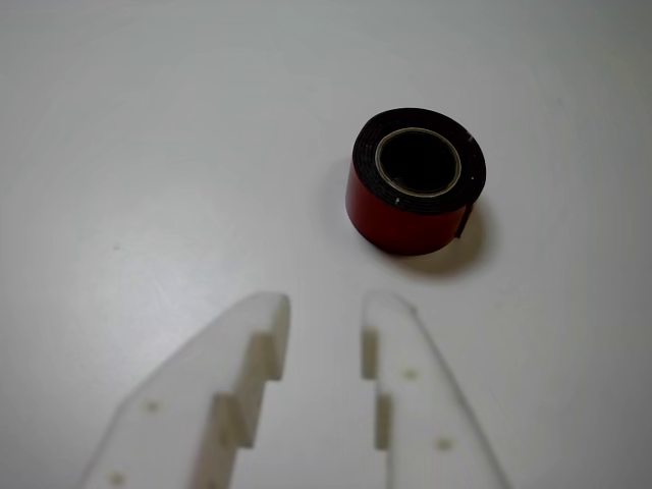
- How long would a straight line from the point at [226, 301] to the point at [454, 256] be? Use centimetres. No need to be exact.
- 23 cm
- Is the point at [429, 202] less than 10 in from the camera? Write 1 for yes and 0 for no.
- 1
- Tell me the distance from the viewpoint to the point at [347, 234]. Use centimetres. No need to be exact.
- 26 cm
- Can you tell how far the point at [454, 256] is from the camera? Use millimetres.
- 255 mm
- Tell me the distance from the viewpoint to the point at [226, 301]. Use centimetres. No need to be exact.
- 24 cm
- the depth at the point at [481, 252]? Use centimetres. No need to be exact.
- 26 cm
